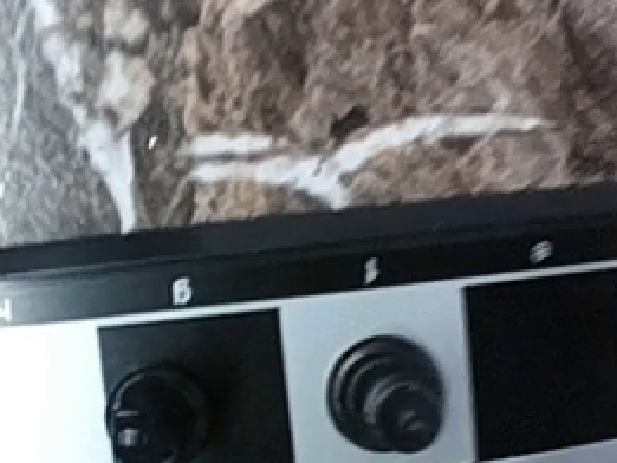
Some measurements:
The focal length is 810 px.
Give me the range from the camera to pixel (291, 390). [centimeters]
13.6 cm
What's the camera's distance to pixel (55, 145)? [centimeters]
15.2 cm
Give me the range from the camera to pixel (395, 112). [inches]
6.2 in
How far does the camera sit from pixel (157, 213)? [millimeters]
152 mm
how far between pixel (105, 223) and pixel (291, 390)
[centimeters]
4.9 cm
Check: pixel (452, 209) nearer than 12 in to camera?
yep
